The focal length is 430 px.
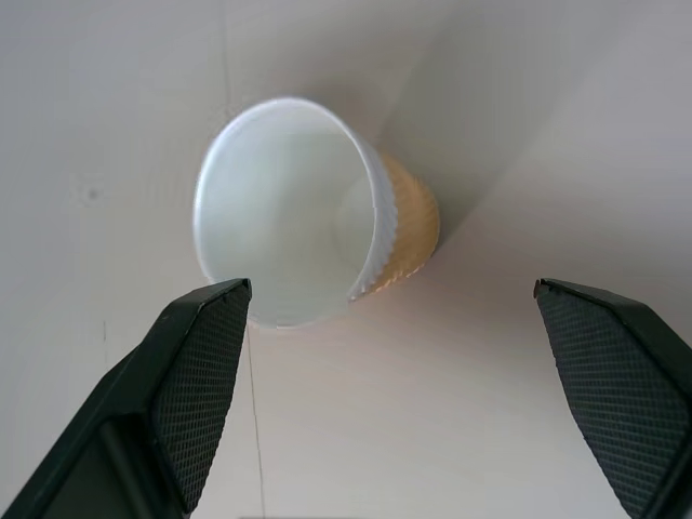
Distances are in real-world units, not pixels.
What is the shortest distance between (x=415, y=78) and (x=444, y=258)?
0.276 feet

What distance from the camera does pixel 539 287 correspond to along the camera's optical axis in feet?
0.345

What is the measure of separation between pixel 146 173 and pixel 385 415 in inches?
9.04

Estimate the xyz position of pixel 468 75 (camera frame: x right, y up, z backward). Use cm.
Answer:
(5.3, 8.1, -18.3)

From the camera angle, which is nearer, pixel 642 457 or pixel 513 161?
pixel 642 457

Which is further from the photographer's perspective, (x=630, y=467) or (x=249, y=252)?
(x=249, y=252)

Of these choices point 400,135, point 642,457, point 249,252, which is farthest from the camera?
point 400,135

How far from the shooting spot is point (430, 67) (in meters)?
0.191

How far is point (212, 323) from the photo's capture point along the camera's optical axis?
0.260ft

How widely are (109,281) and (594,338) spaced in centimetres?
34.7

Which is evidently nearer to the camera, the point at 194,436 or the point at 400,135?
the point at 194,436

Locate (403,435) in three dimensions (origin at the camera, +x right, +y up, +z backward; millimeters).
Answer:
(29, -87, -212)

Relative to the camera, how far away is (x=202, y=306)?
77mm

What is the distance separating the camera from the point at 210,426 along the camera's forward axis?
77mm

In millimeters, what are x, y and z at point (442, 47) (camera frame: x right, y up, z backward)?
(43, 95, -188)

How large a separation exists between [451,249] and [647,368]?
12.8cm

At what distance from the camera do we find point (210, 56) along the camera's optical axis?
25.9cm

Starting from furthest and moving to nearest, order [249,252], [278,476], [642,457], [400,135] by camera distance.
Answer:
[278,476], [400,135], [249,252], [642,457]

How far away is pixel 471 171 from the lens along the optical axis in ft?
0.610

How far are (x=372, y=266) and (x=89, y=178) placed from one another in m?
0.308

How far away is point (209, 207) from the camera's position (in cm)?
15.5

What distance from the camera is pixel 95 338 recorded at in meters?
0.353
